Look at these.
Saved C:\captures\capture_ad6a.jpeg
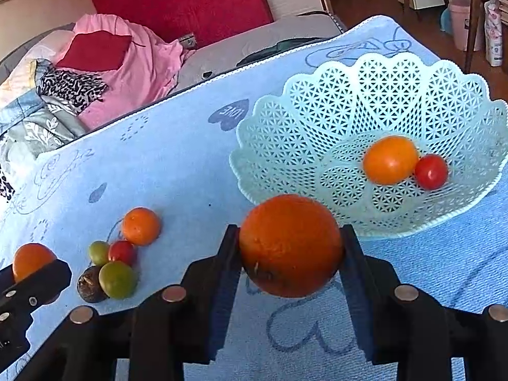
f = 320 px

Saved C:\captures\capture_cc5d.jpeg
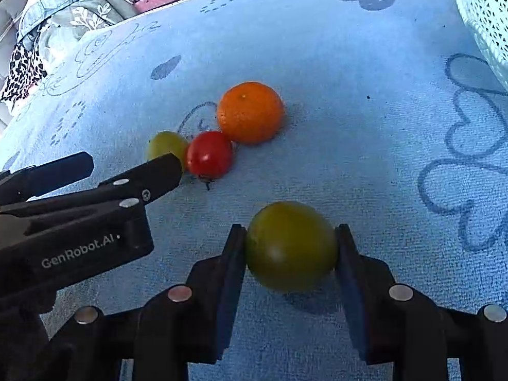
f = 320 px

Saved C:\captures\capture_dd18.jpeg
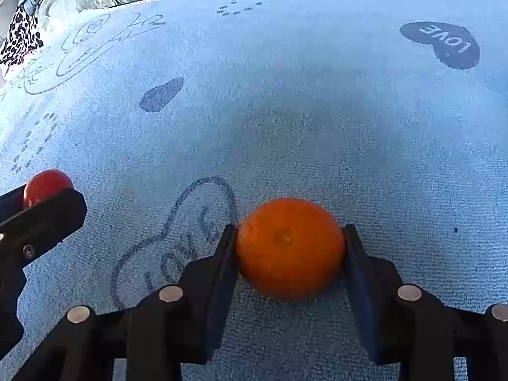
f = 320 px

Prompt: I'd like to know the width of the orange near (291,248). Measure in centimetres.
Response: 3.7

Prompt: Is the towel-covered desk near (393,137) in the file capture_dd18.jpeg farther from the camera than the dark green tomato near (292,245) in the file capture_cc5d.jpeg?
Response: Yep

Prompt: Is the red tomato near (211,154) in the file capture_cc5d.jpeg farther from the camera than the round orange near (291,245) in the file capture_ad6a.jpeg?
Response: Yep

